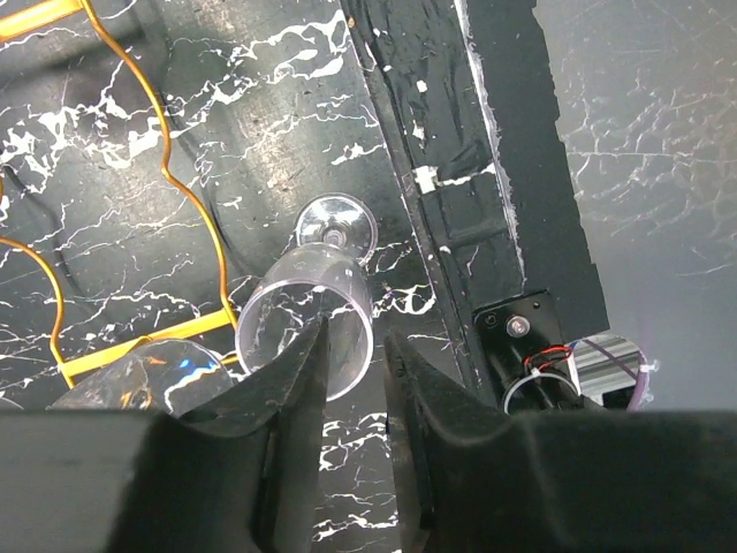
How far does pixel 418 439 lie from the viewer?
68mm

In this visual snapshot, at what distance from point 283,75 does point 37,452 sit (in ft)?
1.146

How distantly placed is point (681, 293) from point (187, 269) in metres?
0.425

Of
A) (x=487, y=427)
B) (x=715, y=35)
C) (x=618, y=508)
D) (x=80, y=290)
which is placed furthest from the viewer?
(x=80, y=290)

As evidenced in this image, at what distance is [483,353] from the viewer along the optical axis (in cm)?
40.4

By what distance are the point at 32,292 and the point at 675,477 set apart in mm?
473

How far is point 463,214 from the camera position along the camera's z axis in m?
0.369

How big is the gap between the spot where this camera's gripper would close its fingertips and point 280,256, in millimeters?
242

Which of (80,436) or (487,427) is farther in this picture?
(487,427)

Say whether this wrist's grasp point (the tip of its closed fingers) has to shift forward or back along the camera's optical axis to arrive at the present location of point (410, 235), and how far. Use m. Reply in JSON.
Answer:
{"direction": "forward", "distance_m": 0.224}

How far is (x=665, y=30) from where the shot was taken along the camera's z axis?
1.070 ft

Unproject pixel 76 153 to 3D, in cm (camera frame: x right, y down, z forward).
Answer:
(-22.6, -10.0, 35.6)

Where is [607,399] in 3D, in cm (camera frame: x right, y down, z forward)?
(23.1, 11.1, 41.7)

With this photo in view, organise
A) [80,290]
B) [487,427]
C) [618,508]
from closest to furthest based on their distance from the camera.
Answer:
[618,508], [487,427], [80,290]

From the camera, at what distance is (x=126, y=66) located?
1.104 ft

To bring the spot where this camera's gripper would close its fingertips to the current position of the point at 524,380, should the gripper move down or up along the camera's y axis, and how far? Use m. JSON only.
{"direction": "down", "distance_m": 0.069}

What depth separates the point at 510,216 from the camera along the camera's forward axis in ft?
1.203

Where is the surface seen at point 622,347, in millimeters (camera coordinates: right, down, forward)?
(235, 61, 401)

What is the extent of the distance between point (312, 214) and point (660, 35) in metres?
0.291

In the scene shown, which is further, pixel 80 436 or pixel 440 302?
pixel 440 302

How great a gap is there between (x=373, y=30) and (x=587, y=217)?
0.223 metres

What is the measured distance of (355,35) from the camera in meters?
0.331

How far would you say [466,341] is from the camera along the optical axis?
402 millimetres

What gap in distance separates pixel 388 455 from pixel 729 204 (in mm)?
365

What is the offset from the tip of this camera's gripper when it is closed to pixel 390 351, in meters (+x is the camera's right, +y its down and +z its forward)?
(0.011, 0.001, -0.022)

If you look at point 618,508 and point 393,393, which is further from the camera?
point 393,393

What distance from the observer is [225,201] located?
1.200 ft
